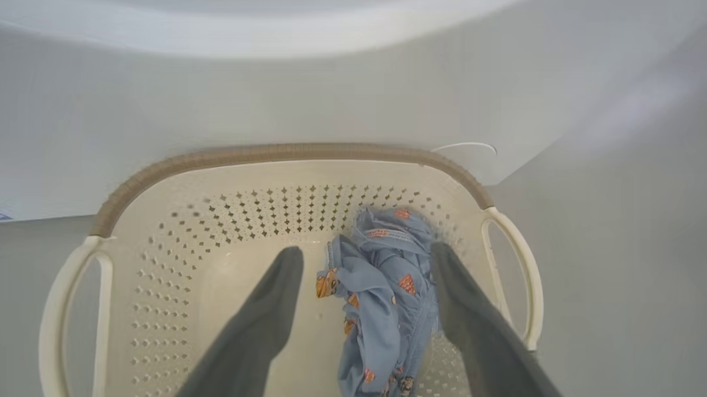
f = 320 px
1. depth check: the surface at (442, 184) vs the surface at (328, 39), which is farther
Reply in plain English.
That's the surface at (442, 184).
2. The surface at (288, 92) from the surface at (249, 338), distance? Reply in plain English.
About 16 centimeters.
3. Depth to the surface at (243, 235), please. Reply in plain English.
Somewhere near 33 centimeters.
4. How far into the scene is the surface at (537, 82), counting from the camera? Reply in plain English.
22 centimeters from the camera.
5. How far away does the surface at (624, 294) sit from the point where this was shot? Reply in plain English.
The camera is 38 centimeters from the surface at (624, 294).
